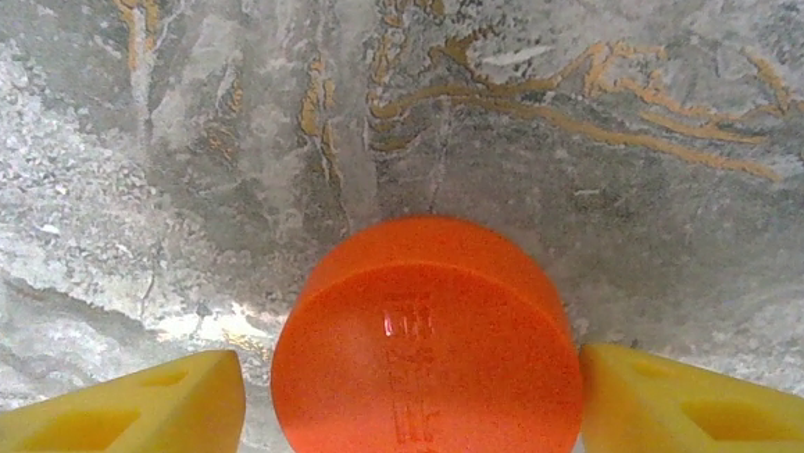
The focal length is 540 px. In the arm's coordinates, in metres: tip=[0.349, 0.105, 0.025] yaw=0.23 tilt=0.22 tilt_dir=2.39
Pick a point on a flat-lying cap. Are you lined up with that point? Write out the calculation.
Flat-lying cap: at (426, 368)
Going straight down, the gripper lands at: (409, 372)
Error right in the image ≈ 0.004 m
Error up in the image ≈ 0.006 m
Image right, in the arm's axes = (cos(yaw), sin(yaw)) = (cos(0.23), sin(0.23)) = (0.974, 0.228)
Image up, in the arm's axes = (-sin(yaw), cos(yaw)) = (-0.228, 0.974)
Move = error right · image right + error up · image up = 0.004 · (0.974, 0.228) + 0.006 · (-0.228, 0.974) = (0.003, 0.007) m
Goal = tip + move = (0.349, 0.105) + (0.003, 0.007) = (0.352, 0.112) m
Length of the move = √(0.003² + 0.007²) = 0.008 m
Lined up (within 0.02 m)? 0.008 < 0.02, so yes
